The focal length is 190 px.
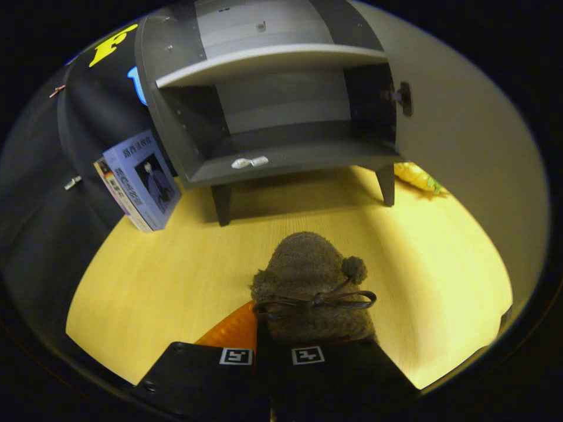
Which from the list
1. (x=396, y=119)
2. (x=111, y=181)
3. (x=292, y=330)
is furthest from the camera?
(x=111, y=181)

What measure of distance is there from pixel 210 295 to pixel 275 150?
28.1cm

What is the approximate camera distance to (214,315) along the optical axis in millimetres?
212

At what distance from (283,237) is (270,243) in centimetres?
2.4

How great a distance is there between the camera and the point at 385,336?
0.15 m

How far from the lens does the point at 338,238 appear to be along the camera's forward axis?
0.923 feet

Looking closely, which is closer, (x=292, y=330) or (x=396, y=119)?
(x=292, y=330)

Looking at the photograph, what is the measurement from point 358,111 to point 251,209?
0.36 meters

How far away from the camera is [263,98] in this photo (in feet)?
1.37

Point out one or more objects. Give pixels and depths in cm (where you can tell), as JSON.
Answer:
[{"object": "brown fuzzy shoe", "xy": [310, 281], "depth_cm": 11.6}, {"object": "grey shoe cabinet", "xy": [268, 158], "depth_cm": 28.9}, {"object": "yellow wooden floor", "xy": [174, 275], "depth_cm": 28.2}, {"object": "pale cabinet door", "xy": [455, 117]}]

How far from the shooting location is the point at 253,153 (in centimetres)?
31.8

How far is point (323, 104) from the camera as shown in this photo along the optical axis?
0.42 metres

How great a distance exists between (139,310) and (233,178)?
0.32 meters

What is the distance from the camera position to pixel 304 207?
14.00 inches

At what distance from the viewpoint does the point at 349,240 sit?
0.27m

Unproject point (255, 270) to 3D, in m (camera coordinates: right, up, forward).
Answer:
(-0.037, -0.098, 0.264)

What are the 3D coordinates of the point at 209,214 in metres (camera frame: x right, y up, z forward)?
(-0.161, -0.007, 0.408)

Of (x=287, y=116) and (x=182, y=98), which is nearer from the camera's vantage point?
(x=182, y=98)
